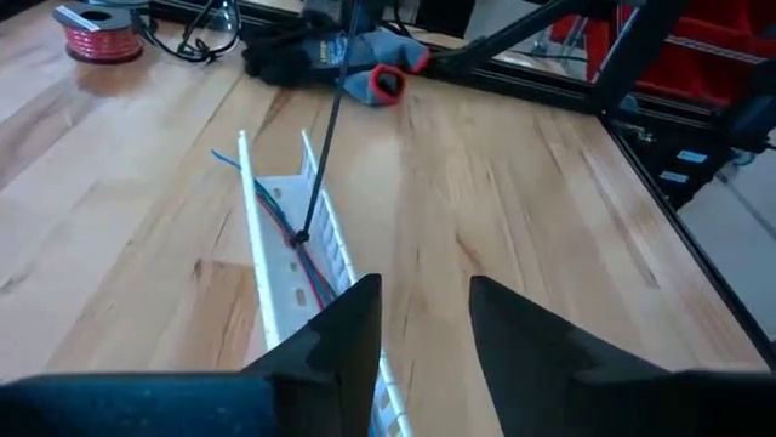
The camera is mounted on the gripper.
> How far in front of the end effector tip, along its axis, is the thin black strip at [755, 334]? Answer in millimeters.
183 mm from the fingertips.
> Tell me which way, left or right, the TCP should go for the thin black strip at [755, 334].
Easy: right.
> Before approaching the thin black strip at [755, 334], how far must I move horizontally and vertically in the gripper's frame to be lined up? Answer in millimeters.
Move the gripper 300 mm right and 148 mm down.
